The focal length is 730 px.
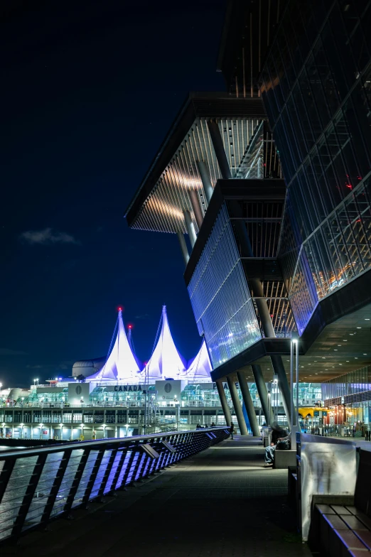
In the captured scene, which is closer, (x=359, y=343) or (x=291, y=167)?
(x=291, y=167)

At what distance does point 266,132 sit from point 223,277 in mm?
12513

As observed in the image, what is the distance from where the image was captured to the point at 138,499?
46.4 ft

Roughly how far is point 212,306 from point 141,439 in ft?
179

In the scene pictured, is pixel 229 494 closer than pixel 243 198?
Yes

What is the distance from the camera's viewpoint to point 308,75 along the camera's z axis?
84.5ft

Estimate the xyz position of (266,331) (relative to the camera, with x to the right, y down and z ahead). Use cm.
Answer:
(579, 377, 5203)

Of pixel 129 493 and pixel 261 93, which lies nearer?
pixel 129 493

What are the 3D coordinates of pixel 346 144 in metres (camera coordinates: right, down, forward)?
(5.02, -4.17, 22.78)

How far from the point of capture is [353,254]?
24.5m

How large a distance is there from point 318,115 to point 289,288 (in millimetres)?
25572

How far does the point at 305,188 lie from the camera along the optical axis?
29.0 meters

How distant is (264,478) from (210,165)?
47923mm

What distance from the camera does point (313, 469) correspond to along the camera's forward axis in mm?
9148

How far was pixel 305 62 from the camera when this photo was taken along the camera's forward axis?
2567cm

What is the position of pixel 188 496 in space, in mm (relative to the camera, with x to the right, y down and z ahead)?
(64, 4388, 14680)

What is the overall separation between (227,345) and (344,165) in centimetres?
4532

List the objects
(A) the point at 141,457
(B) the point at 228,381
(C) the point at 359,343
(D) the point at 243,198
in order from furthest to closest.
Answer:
1. (B) the point at 228,381
2. (D) the point at 243,198
3. (C) the point at 359,343
4. (A) the point at 141,457

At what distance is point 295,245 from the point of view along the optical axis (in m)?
39.0

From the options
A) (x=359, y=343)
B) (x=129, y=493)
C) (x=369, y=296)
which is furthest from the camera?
(x=359, y=343)

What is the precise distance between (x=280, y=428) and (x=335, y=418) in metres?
49.6

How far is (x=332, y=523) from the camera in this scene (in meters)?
7.61

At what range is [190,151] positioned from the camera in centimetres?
6284
